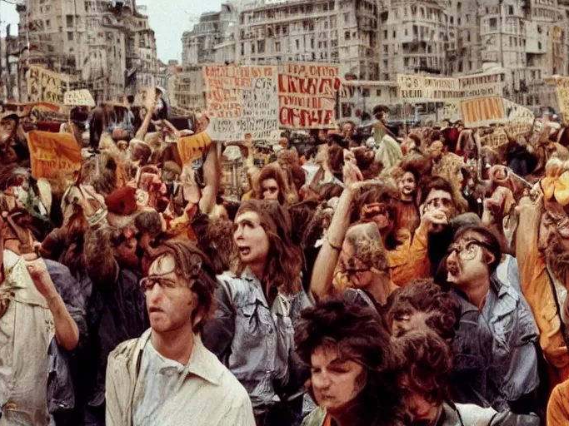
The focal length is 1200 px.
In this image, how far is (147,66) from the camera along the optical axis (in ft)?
103

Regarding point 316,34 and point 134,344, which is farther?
point 316,34

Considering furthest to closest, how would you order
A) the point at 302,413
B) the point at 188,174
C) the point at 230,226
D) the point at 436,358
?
the point at 188,174 > the point at 230,226 > the point at 302,413 > the point at 436,358

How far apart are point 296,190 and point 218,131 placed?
6.28 feet

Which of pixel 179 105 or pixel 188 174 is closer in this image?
pixel 188 174

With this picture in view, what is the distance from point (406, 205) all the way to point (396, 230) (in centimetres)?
59

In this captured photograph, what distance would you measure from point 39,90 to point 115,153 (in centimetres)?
448

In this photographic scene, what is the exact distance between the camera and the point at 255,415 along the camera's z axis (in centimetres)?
560

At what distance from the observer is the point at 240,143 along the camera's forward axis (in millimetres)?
14911

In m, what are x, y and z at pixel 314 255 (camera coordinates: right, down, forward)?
(0.18, 0.26, 7.38)

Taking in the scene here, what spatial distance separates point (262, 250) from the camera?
590 cm

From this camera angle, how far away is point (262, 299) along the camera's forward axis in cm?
578

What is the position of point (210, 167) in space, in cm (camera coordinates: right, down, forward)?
(-58, -36, 947)

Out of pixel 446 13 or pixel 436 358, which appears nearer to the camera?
pixel 436 358

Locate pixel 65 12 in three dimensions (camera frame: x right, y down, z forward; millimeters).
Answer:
(-5164, -4742, 28314)

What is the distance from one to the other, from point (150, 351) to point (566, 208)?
2.54 metres

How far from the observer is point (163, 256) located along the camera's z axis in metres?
4.39

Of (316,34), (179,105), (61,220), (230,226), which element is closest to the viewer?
(230,226)

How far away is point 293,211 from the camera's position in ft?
26.9

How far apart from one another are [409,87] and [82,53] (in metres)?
12.3

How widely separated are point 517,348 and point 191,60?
97.3 feet

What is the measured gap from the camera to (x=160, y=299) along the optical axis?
168 inches

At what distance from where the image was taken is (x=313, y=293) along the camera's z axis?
6.15 meters
